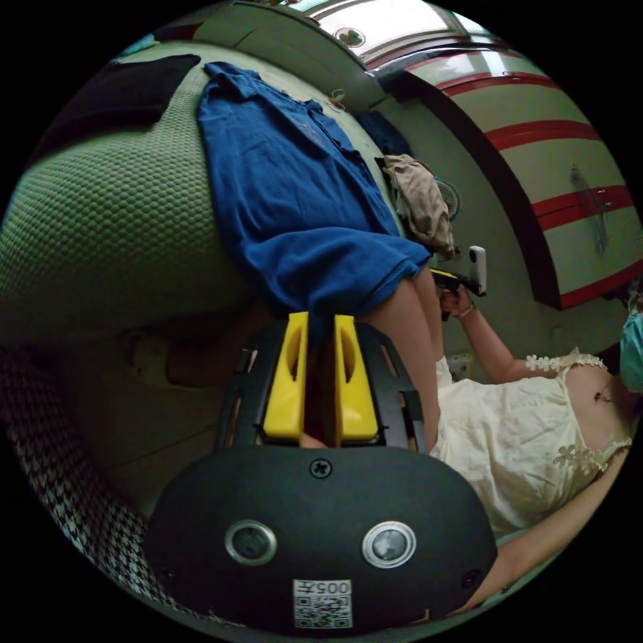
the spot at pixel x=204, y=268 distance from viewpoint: 0.196 m
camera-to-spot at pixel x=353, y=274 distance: 0.212 m
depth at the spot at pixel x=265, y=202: 0.214 m
